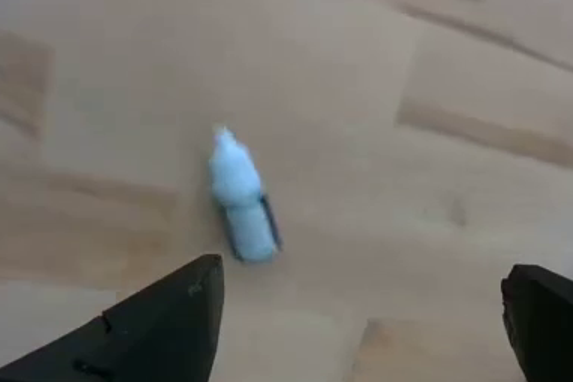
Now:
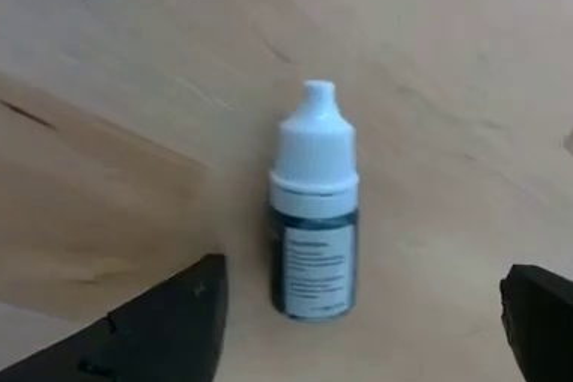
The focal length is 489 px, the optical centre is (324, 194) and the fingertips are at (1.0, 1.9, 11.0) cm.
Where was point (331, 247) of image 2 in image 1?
[255, 217]
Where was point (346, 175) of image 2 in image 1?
[250, 176]
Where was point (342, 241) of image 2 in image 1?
[259, 212]
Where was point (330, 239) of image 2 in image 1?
[252, 213]
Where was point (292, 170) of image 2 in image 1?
[221, 181]
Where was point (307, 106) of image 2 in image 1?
[218, 147]
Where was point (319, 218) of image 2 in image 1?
[242, 203]
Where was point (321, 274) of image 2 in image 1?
[253, 233]
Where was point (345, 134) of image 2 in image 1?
[242, 155]
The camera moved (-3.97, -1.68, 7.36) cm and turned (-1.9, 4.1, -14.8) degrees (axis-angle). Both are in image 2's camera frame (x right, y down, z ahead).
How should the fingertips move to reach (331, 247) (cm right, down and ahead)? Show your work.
Same point in image 1: (255, 217)
Lens distortion: small
With the camera's turn undone = (255, 217) rotated by (1.9, -4.1, 14.8) degrees = (218, 178)
Disparity in x = 218 - 331 = -113 px
Pixels from centre = 218 - 324 = -106 px
Depth = (focal length · move right - pixels from centre · move ahead) / disparity = (489 · (-3.97) - (-106) · 7.36) / (-113) = (-1941.33 - (-780.16)) / (-113) = -1161.17 / (-113) = 10.3 cm
Right of the camera = (x - centre x) · depth / focal length = (331 - 324) · 10.3 / 489 = 0.1 cm
Down from the camera = (y - centre y) · depth / focal length = (247 - 194) · 10.3 / 489 = 1.1 cm
Offset = (right, down, depth) - fingertips = (0.1, 1.1, 10.3) - (1.0, 1.9, 11.0) = (-0.9, -0.8, -0.7) cm
Between the fingers? yes
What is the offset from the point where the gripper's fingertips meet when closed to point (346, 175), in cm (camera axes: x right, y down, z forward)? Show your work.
Same point in image 1: (250, 176)
Lens distortion: small
With the camera's turn undone = (250, 176) rotated by (1.9, -4.1, 14.8) degrees = (223, 136)
Disparity in x = 223 - 346 = -123 px
Pixels from centre = 223 - 324 = -101 px
Depth = (focal length · move right - pixels from centre · move ahead) / disparity = (489 · (-3.97) - (-101) · 7.36) / (-123) = (-1941.33 - (-743.36)) / (-123) = -1197.97 / (-123) = 9.7 cm
Right of the camera = (x - centre x) · depth / focal length = (346 - 324) · 9.7 / 489 = 0.4 cm
Down from the camera = (y - centre y) · depth / focal length = (175 - 194) · 9.7 / 489 = -0.4 cm
Offset = (right, down, depth) - fingertips = (0.4, -0.4, 9.7) - (1.0, 1.9, 11.0) = (-0.6, -2.3, -1.3) cm
Between the fingers? no
